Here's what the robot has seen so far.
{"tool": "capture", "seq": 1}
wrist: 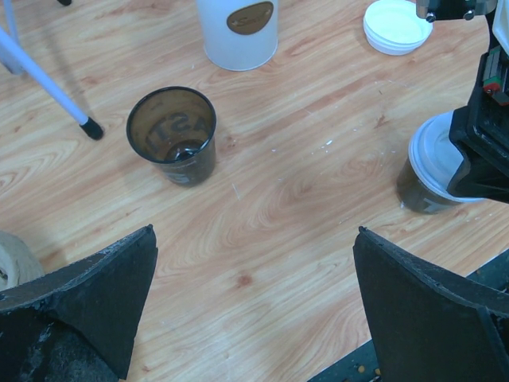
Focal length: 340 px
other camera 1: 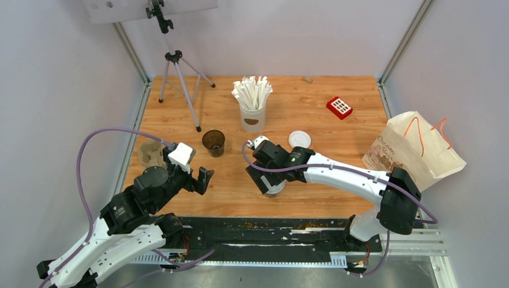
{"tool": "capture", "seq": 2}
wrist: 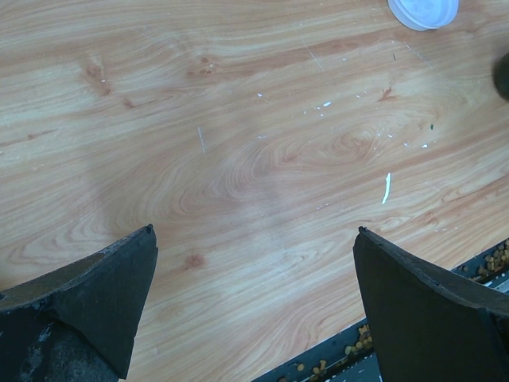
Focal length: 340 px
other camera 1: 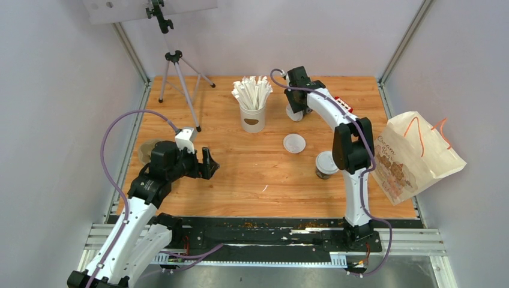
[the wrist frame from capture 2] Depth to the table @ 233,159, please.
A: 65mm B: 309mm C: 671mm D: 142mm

B

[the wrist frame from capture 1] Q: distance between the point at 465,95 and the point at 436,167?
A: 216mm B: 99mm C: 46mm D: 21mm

A

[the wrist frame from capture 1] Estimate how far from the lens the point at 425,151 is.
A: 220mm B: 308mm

B

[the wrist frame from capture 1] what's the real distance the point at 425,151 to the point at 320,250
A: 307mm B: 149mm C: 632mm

B

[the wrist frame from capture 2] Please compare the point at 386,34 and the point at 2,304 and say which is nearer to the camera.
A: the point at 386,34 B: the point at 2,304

B

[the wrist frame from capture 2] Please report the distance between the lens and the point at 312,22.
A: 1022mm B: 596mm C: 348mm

C

